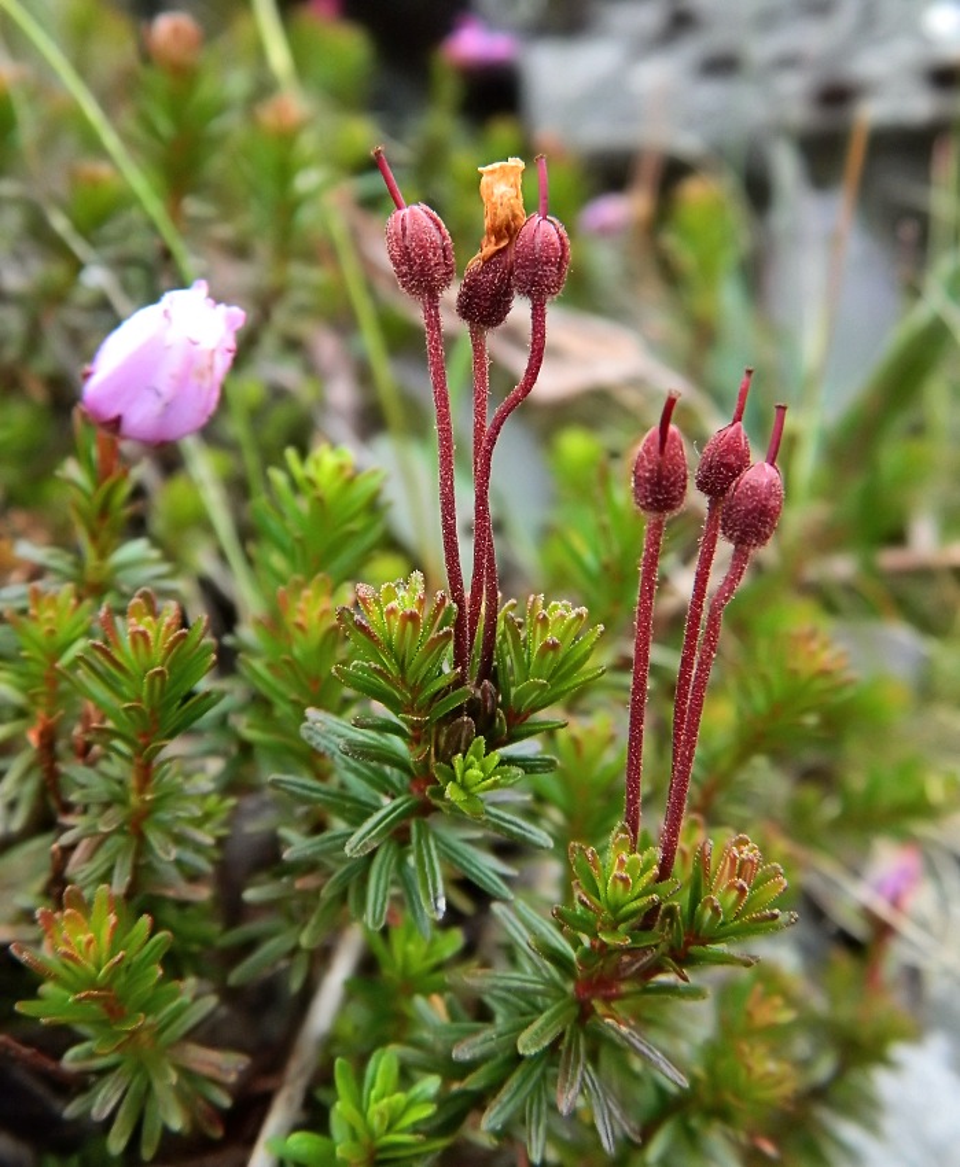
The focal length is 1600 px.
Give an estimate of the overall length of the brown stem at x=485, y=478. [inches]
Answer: 0.8 inches
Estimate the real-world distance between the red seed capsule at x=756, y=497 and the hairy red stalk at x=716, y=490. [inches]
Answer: 0.1 inches
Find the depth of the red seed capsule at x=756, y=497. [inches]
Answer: 3.1 inches
